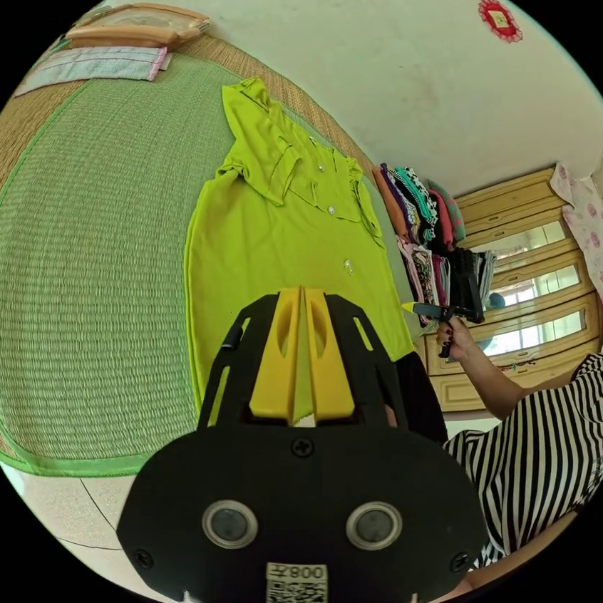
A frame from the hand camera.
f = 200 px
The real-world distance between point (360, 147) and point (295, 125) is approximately 89.5 cm.
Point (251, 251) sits 32.9 cm from the camera.
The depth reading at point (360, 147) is 115.1 cm.
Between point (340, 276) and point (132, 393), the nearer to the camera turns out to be point (132, 393).
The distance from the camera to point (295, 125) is 54.4 cm.
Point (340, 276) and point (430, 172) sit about 175.9 cm from each other.
